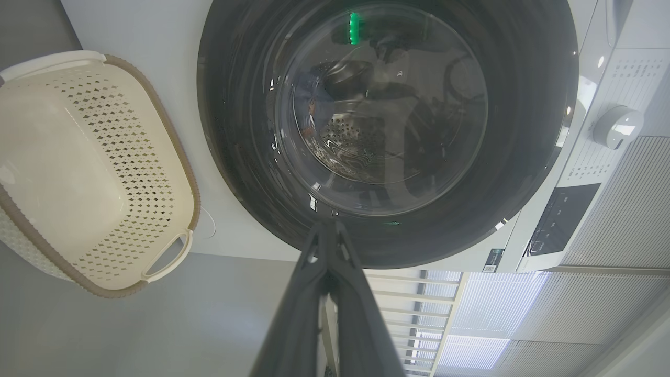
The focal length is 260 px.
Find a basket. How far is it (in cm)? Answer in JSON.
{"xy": [101, 198], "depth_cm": 41.1}
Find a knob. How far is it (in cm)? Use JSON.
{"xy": [617, 129], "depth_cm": 29.9}
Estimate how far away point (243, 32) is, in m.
0.283
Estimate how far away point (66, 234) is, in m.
0.359
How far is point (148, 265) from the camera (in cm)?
37.5
